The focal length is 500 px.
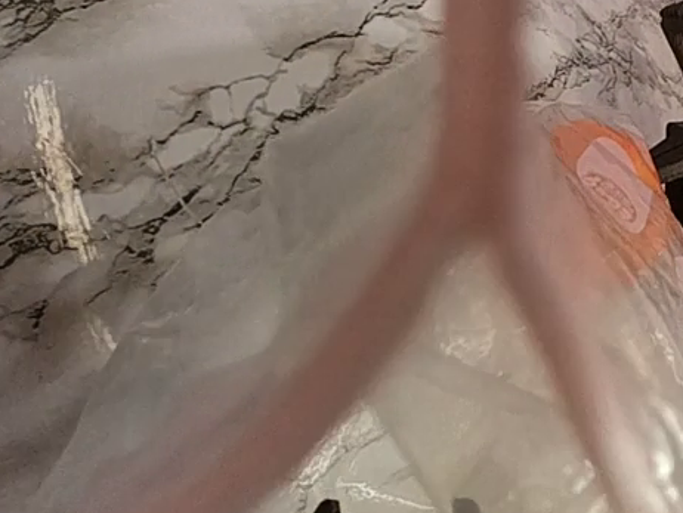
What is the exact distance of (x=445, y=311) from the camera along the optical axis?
0.19m

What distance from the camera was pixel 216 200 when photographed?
0.15 metres

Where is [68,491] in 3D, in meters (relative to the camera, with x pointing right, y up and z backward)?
(-0.078, -0.065, -0.116)

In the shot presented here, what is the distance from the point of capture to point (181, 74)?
14.1 centimetres

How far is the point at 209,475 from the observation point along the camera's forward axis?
0.14 m

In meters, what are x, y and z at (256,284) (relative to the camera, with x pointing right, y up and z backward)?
(-0.026, -0.009, -0.152)

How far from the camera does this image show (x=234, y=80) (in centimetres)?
15.1

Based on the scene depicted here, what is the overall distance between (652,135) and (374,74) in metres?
0.27

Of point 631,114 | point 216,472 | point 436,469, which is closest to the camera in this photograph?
point 216,472

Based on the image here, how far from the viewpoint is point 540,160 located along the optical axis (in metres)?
0.23

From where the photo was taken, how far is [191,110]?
0.469 ft

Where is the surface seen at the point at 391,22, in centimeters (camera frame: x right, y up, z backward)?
(1.8, 9.4, -18.6)

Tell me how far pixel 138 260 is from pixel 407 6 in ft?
0.48

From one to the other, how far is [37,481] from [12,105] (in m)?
0.10

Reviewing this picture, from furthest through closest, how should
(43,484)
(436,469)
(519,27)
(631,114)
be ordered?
(631,114) → (519,27) → (436,469) → (43,484)

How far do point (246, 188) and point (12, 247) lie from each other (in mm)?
72

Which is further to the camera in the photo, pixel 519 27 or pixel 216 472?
pixel 519 27

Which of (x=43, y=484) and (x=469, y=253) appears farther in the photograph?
(x=469, y=253)

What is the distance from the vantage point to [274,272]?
156mm

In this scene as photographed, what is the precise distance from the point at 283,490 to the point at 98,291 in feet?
0.28

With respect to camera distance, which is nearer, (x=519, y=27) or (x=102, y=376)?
(x=102, y=376)

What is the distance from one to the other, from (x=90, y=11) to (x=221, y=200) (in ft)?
0.24

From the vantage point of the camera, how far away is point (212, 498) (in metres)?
0.14
